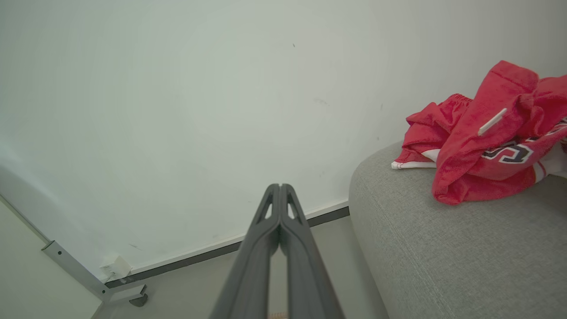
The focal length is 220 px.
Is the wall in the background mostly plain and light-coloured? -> Yes, the wall is mostly plain and light-coloured.
How far is the point at 323,188 from me, looking through this camera? -> 75.8 cm.
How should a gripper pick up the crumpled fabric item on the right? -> Pinch a raised fold of the fabric and lift it slowly so that it doesn't snag.
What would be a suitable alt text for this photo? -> A gripper points toward a plain pale wall, with a crumpled garment resting on upholstered furniture to the right.
Depth check: which is nearer the camera, the point at 246,134 or the point at 65,217? -> The point at 246,134.
Next: the seat at 443,256 or the point at 327,177, which is closer to the camera? -> The seat at 443,256.
